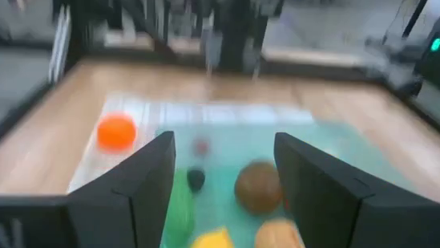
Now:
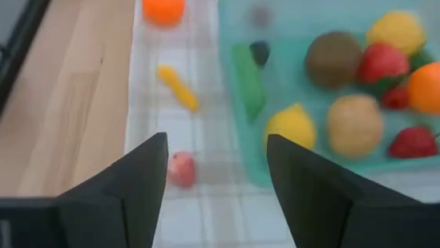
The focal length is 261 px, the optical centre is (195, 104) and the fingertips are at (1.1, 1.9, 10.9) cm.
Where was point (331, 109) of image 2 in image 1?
[257, 235]
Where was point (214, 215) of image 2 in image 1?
out of view
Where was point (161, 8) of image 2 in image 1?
[112, 134]
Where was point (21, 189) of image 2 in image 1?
out of view
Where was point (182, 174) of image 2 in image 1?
out of view
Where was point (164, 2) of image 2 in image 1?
[116, 129]
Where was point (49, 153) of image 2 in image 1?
out of view
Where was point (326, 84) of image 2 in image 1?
[253, 209]
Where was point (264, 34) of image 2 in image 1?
[202, 162]
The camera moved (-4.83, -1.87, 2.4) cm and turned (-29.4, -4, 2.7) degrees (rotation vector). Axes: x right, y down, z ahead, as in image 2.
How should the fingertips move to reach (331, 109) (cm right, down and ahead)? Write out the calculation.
Match in image 1: (257, 235)
Lens distortion: small
Corrected for the turn = (257, 235) rotated by (29.4, 4, -2.7) degrees = (272, 89)
Parallax in x = 272 - 331 = -59 px
Pixels from centre = 272 - 195 = 77 px
Depth = (focal length * move right - pixels from centre * move ahead) / parallax = (261 * (-4.83) - 77 * 2.4) / (-59) = (-1260.63 - 184.8) / (-59) = -1445.43 / (-59) = 24.5 cm
Right of the camera = (x - centre x) * depth / focal length = (331 - 195) * 24.5 / 261 = 12.8 cm
Down from the camera = (y - centre y) * depth / focal length = (109 - 104) * 24.5 / 261 = 0.5 cm
From the fingertips = (right, down, depth) - fingertips = (12.8, 0.5, 24.5) - (1.1, 1.9, 10.9) = (11.7, -1.4, 13.6) cm
Between the fingers? no
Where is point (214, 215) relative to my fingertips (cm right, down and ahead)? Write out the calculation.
Match in image 1: out of view, so can't triangulate
Depth by eye ≈ 22.2 cm
Right of the camera = (x - centre x) * depth / focal length = (214 - 195) * 22.2 / 261 = 1.6 cm
Down from the camera = (y - centre y) * depth / focal length = (215 - 104) * 22.2 / 261 = 9.4 cm
From the fingertips = (right, down, depth) - fingertips = (1.6, 9.4, 22.2) - (1.1, 1.9, 10.9) = (0.5, 7.5, 11.3) cm
Between the fingers? no
